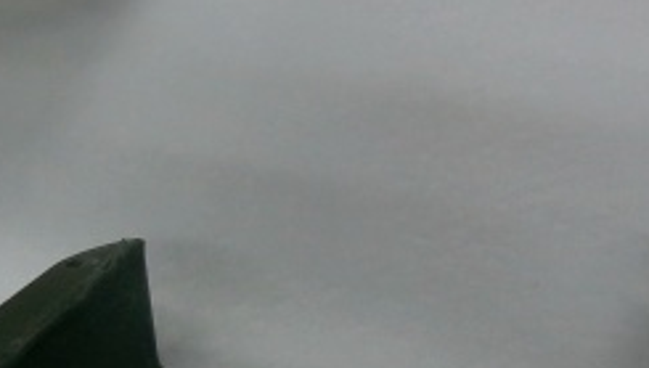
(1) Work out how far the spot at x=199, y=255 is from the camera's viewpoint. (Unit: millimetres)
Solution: 115 mm
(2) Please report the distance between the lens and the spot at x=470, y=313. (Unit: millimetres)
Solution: 104 mm
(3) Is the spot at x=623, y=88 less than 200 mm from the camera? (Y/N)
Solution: Y
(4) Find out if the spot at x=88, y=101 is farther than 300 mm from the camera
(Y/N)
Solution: N
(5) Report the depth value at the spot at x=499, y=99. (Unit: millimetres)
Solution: 129 mm
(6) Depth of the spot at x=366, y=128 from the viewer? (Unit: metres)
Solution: 0.127 m
